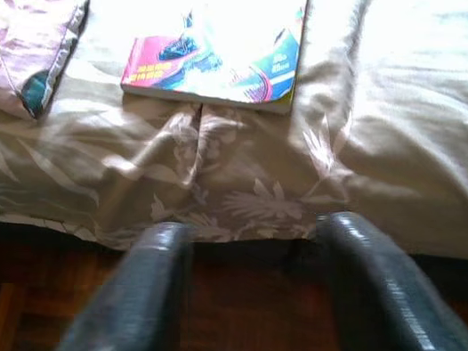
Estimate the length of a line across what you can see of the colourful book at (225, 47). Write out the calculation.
Physical size ≈ 12.2 cm
Opposite edges: (140, 37), (298, 57)
Apparent size = √((298 − 140)² + (57 − 37)²) = 159 px
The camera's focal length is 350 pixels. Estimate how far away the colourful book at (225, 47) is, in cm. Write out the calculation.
Depth = focal length × physical size / apparent size = 350 × 12.2 / 159 = 26.9 cm
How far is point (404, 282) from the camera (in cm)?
6.5
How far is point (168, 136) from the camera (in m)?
0.271
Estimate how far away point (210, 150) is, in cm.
27.9
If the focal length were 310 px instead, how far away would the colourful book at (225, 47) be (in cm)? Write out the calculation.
Depth = focal length × physical size / apparent size = 310 × 12.2 / 159 = 23.8 cm
